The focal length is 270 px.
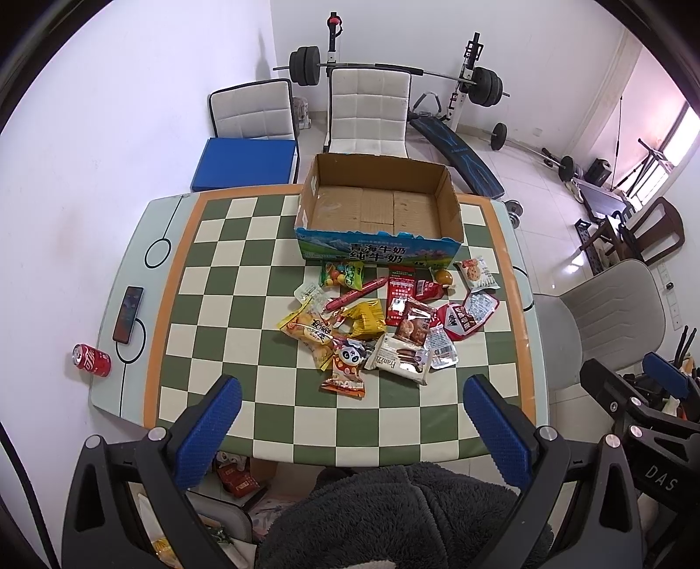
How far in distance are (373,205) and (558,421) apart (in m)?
1.488

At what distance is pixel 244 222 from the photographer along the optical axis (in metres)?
0.658

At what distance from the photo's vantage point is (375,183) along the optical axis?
0.683 meters

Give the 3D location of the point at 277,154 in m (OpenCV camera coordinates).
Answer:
(-0.345, -0.647, 1.079)

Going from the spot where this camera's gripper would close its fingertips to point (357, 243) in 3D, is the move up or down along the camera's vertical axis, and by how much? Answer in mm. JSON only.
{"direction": "up", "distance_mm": 139}

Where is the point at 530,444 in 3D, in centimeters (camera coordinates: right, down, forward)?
(5.8, 4.9, 6.4)

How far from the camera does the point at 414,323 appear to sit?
20.72 inches

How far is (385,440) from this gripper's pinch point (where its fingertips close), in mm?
401

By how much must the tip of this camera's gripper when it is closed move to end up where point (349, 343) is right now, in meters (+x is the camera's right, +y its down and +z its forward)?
(-0.005, 0.053, 0.356)

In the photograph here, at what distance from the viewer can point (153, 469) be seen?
0.172 ft

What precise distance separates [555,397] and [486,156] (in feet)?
6.636

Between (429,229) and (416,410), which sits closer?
(416,410)

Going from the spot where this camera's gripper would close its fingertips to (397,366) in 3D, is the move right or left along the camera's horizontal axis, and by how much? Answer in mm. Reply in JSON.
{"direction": "right", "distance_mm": 82}

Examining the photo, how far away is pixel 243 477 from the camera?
83.4cm

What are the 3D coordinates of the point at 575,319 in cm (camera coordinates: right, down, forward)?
(95.7, 10.3, 85.9)

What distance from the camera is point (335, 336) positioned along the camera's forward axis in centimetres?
50.8

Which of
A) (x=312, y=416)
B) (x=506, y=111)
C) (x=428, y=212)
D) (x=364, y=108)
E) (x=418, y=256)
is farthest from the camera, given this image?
(x=506, y=111)

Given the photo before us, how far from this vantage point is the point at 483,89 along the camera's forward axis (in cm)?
131.4

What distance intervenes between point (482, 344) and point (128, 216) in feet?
3.486

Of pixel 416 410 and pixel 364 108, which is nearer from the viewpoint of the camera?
pixel 416 410

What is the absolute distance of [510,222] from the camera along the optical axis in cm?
68.8

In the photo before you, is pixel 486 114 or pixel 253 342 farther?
pixel 486 114

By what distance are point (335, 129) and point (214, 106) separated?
2.126ft

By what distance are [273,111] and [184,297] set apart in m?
0.966

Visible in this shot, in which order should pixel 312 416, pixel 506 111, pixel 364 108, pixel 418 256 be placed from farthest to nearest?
pixel 506 111
pixel 364 108
pixel 418 256
pixel 312 416

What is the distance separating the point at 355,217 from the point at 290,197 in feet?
0.654

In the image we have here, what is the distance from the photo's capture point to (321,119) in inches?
81.60
